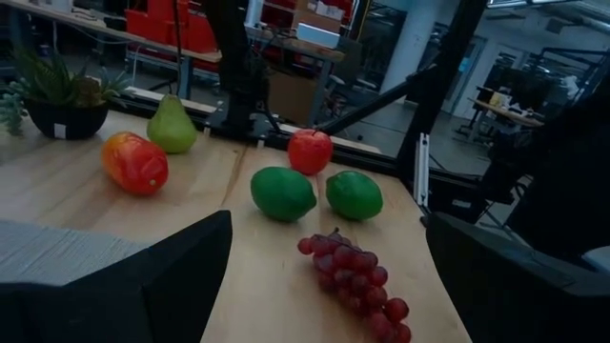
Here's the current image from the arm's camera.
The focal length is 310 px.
Suppose a fan blew on the green pear at <170, 130> from the side that faces the centre of the picture. Which way would it get pushed, left or right?
a. left
b. right
a.
In the camera's view, would moving the gripper a little to the left bring it sideways nearer to the fruit at <280, 187>?
a. yes
b. no
a.
Counting the green pear at <170, 130> and the fruit at <280, 187>, how many lie further right in the image than the fruit at <280, 187>: one or none?
a. none
b. one
a.
